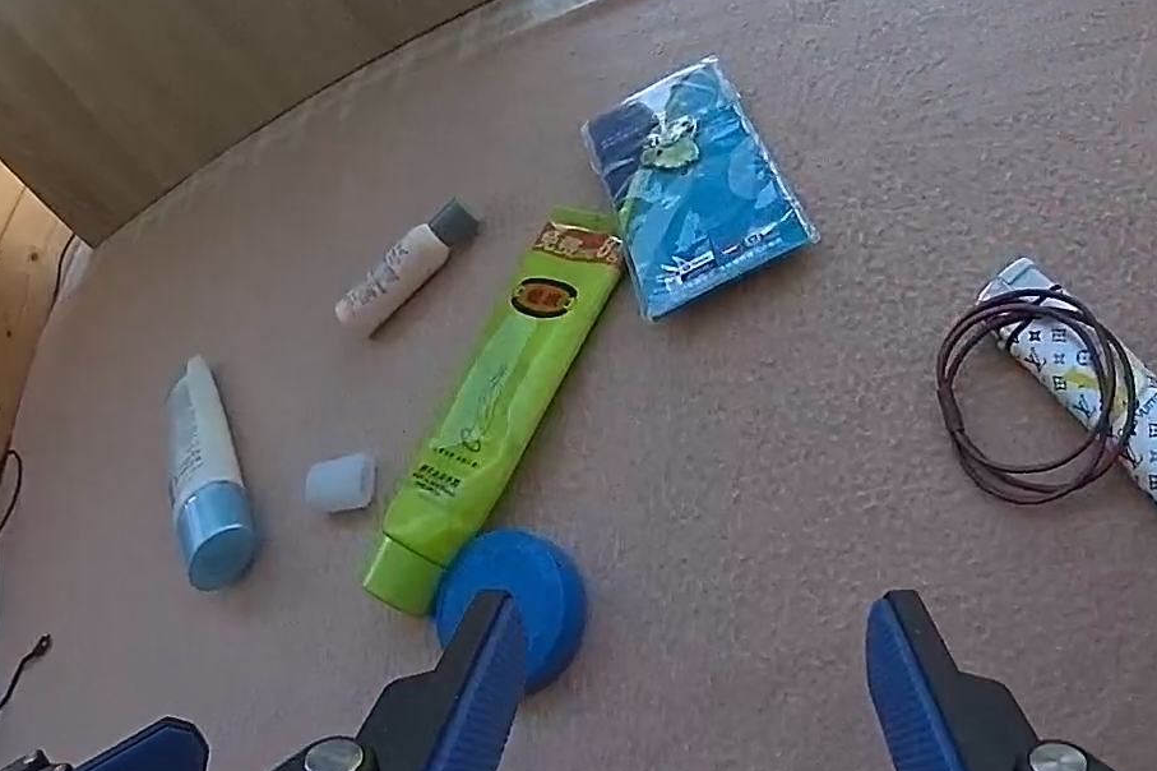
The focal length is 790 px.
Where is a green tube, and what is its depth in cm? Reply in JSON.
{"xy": [564, 282], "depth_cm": 26.8}
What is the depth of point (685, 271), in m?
0.245
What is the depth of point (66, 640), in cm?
37.4
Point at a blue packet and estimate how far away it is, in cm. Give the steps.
Pixel: (706, 207)
Opposite edges: (619, 218), (764, 147)
Apparent size = sqrt((764 - 619)**2 + (218 - 147)**2) = 161 px
Actual size ~ 5.6 cm
Depth = focal length * actual size / apparent size = 790 * 5.6 / 161 = 27.5 cm
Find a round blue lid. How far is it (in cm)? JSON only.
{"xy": [508, 558], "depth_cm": 23.0}
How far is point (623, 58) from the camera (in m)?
0.318
